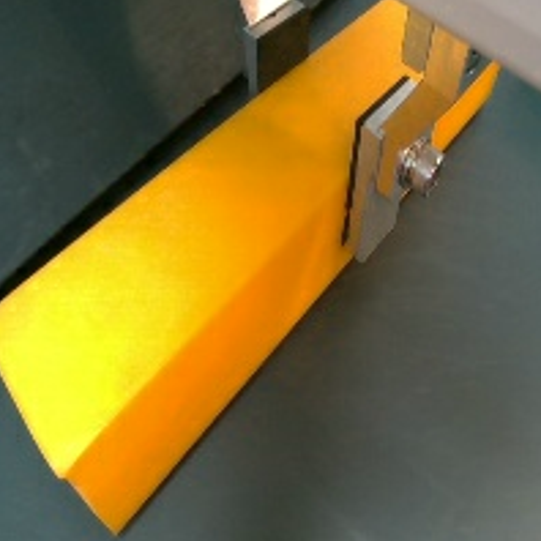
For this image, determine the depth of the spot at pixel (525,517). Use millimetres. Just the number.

117

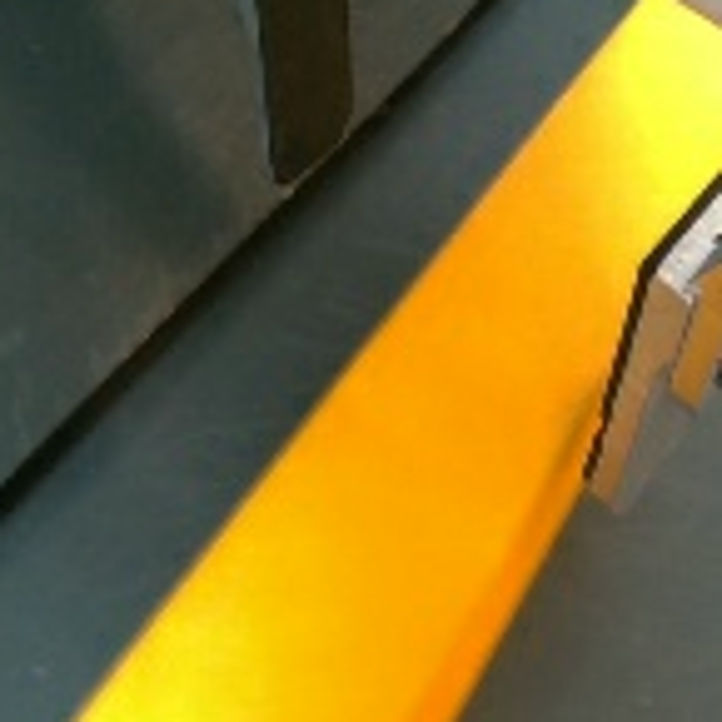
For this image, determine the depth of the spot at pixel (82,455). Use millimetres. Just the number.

176

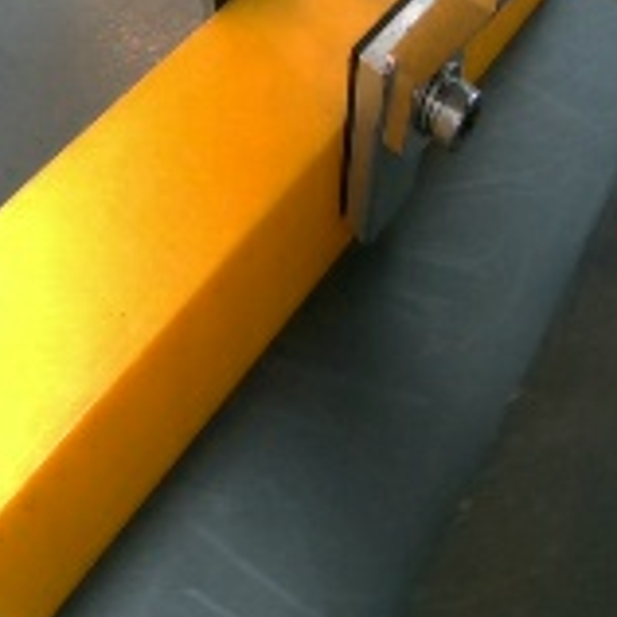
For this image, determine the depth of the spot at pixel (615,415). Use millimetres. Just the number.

109

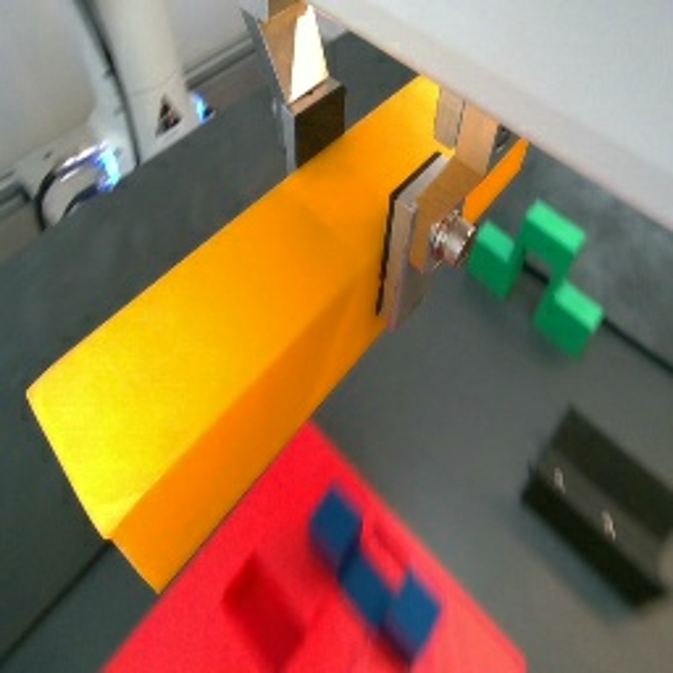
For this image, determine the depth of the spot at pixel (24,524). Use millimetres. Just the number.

353

